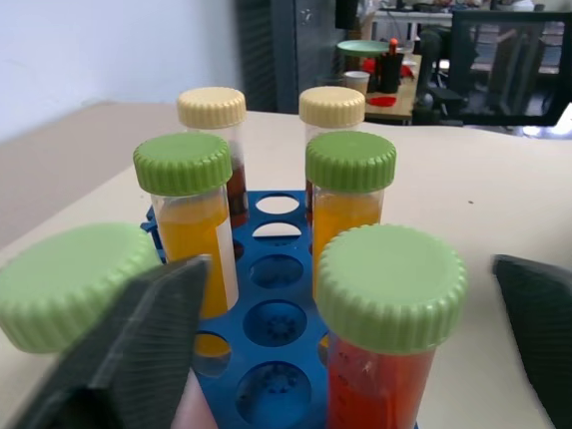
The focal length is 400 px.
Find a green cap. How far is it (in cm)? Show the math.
Location: (390, 282)
Endpoints: (318, 283), (463, 296)
Apparent size = √((463 − 318)² + (296 − 283)²) = 146 px
Actual size ≈ 3.2 cm
Distance from the camera = focal length × actual size / apparent size = 400 × 3.2 / 146 = 8.8 cm
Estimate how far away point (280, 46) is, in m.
0.905
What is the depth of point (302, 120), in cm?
20.6
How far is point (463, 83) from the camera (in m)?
1.063
